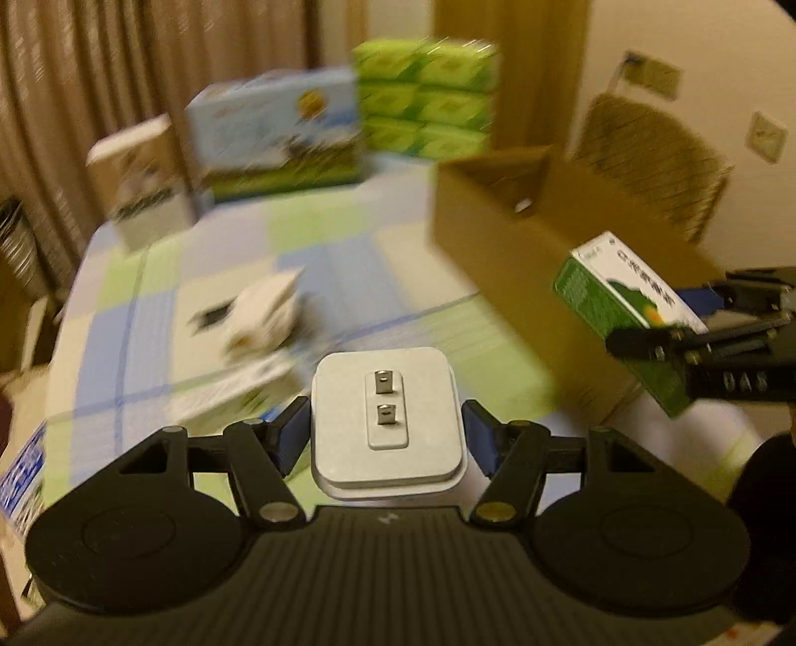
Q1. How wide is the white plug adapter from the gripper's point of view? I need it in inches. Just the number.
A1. 2.2

